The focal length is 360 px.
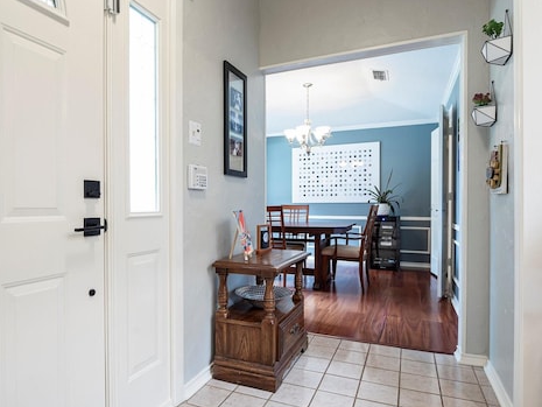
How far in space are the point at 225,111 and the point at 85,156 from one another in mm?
1184

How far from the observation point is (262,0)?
2940 millimetres

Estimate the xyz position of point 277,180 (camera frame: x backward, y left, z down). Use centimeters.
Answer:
(-765, -12, -50)

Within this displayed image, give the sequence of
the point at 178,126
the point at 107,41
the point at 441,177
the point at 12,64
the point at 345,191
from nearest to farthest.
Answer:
the point at 12,64 → the point at 107,41 → the point at 178,126 → the point at 441,177 → the point at 345,191

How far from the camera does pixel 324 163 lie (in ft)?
23.6

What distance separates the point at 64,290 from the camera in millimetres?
1234

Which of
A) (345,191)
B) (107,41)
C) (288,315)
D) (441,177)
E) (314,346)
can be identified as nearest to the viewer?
(107,41)

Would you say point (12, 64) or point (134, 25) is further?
point (134, 25)

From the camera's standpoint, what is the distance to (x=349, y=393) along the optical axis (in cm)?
208

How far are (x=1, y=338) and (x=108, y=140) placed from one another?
31.6 inches

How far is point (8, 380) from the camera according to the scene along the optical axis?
3.44ft

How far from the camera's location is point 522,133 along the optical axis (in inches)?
70.4

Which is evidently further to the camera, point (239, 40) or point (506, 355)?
point (239, 40)

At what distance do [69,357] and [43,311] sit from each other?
22cm

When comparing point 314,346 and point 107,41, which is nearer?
point 107,41

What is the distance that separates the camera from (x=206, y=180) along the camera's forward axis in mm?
2129

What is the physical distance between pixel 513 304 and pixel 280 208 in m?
3.22

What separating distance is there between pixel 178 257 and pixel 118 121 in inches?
30.5

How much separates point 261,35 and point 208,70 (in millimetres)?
1009

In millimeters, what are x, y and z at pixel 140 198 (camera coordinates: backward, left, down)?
(-1658, 630, -23)

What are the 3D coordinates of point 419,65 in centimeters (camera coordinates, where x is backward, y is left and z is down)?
(-412, -161, -152)

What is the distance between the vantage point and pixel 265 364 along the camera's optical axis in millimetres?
2078

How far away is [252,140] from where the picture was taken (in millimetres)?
2795
